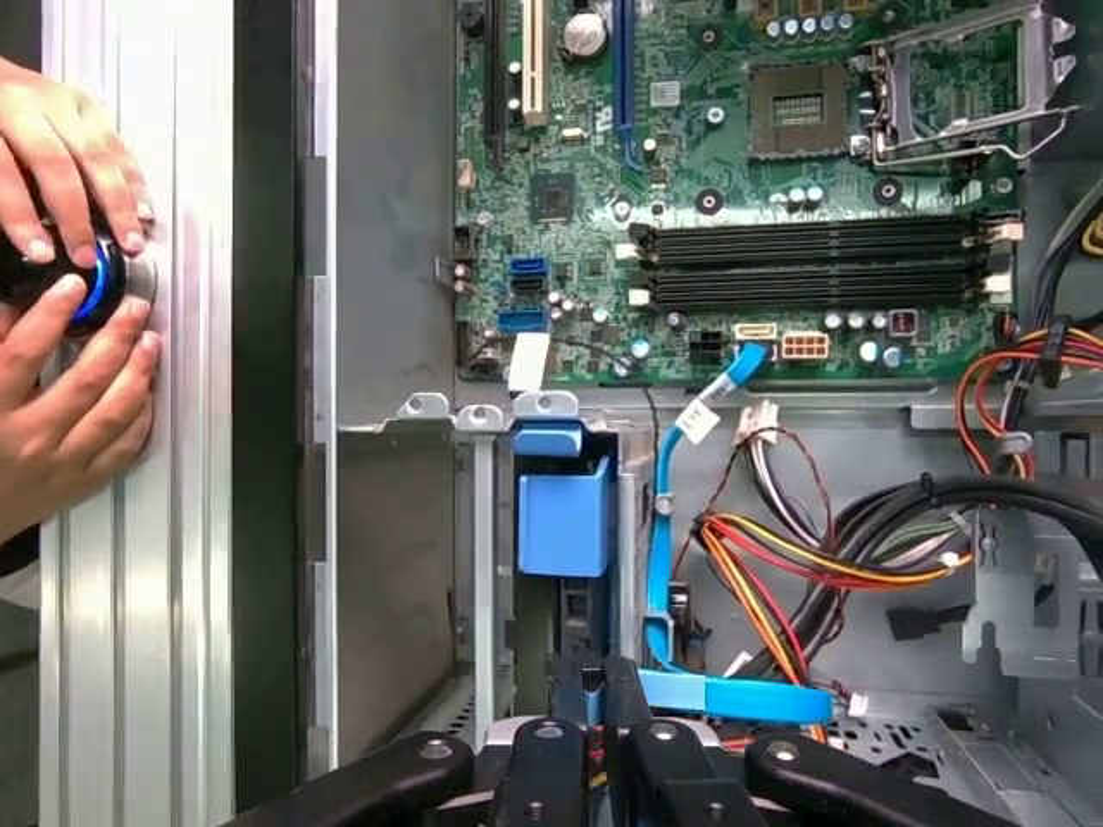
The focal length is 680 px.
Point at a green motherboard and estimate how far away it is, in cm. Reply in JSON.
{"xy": [745, 102], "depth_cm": 30.4}
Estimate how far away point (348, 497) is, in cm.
23.6
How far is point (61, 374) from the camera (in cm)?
37.3
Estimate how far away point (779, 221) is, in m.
0.30
